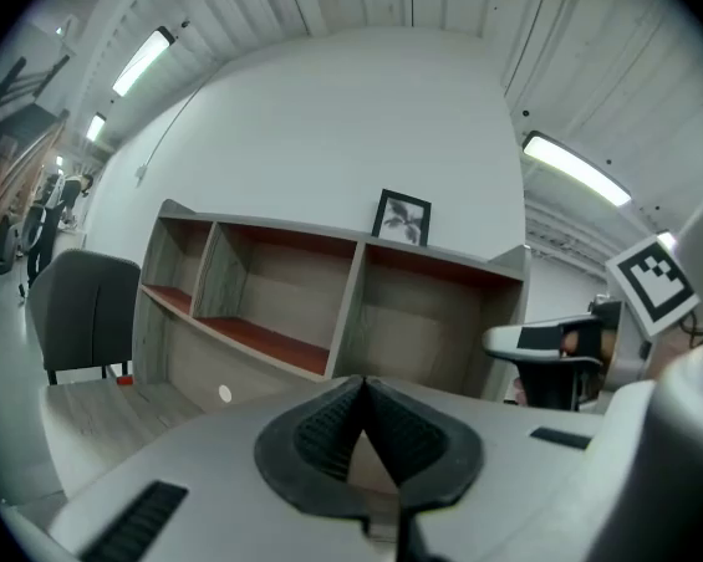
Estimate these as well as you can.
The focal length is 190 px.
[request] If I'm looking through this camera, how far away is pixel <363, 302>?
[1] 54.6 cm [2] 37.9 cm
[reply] [2]
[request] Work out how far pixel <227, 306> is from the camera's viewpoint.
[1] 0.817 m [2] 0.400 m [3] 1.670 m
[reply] [2]
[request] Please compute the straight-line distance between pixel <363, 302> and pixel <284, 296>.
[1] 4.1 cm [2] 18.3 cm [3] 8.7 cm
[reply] [2]
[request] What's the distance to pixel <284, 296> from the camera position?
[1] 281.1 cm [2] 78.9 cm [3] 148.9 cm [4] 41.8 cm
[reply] [4]
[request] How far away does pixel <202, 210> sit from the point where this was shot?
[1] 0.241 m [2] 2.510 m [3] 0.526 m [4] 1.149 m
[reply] [3]
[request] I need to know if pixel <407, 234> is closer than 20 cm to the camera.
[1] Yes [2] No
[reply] [2]
